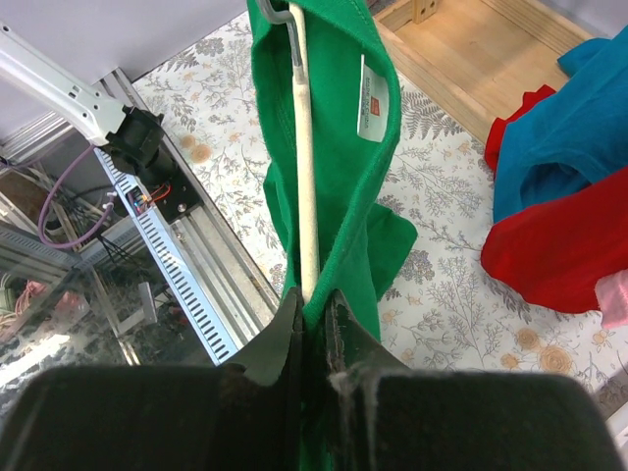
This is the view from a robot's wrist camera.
<question>In three-dimensional space, how far apart are the spot at pixel (451, 57) and the spot at pixel (35, 24) in cm?</question>
<answer>74.1</answer>
<question>How far from the camera would you say the spot at pixel (508, 331) is in cm?</question>
<answer>51.9</answer>
<question>what depth is the spot at pixel (284, 269) at
(in cm)</question>
<answer>59.8</answer>
<question>Let me know the depth of the spot at pixel (61, 62). (in cm)</question>
<answer>73.8</answer>
<question>What's the range from the camera to the spot at pixel (451, 57) in cm?</question>
<answer>69.0</answer>
<question>hey which is further back, the spot at pixel (318, 121) or the spot at pixel (35, 24)</question>
<answer>spot at pixel (35, 24)</answer>
